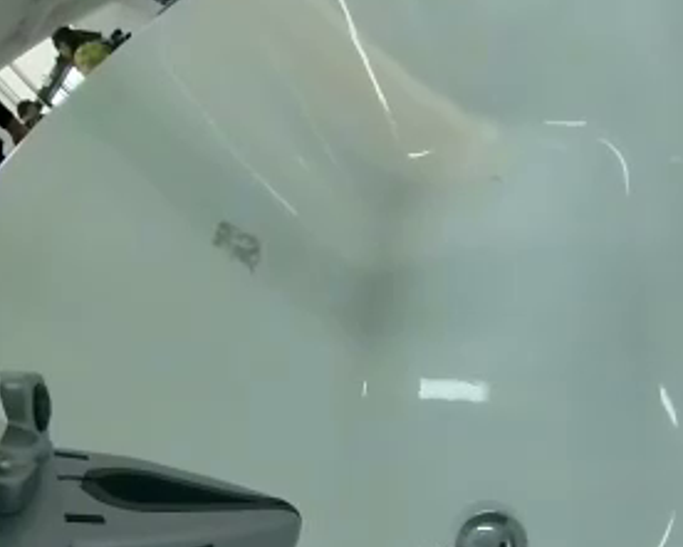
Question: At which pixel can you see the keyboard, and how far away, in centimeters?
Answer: no keyboard in this image

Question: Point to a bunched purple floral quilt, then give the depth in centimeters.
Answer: no bunched purple floral quilt in this image

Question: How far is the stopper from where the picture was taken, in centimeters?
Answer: 24.7

